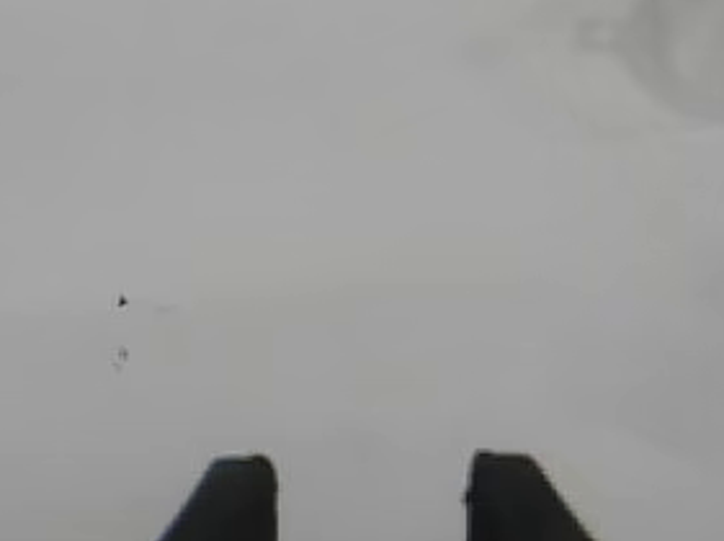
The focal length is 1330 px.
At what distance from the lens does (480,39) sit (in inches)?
18.62

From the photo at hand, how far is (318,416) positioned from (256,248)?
66mm

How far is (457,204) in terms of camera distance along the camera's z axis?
0.433 metres

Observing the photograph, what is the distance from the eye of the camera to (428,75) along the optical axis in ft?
1.529

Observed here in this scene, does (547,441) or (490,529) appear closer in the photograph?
(490,529)

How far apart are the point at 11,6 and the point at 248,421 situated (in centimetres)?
20.7

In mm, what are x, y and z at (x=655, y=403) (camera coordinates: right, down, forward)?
(85, 38, 385)

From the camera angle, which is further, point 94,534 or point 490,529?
point 94,534

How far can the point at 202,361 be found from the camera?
41.2 centimetres

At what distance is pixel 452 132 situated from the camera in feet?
1.479

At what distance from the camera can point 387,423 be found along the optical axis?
0.393m

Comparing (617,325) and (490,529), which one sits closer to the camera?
(490,529)

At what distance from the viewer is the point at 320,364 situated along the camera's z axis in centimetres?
40.7

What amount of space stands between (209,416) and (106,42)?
16.4 cm

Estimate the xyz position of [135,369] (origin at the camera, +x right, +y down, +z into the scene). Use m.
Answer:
(-0.070, 0.031, 0.414)

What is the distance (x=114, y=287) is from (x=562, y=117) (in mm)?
160

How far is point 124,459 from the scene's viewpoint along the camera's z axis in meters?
0.397

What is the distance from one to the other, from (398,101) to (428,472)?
14.1 centimetres

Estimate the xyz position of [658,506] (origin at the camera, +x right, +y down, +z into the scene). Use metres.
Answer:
(0.082, 0.065, 0.368)

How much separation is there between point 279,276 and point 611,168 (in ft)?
0.374

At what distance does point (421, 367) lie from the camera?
15.82 inches
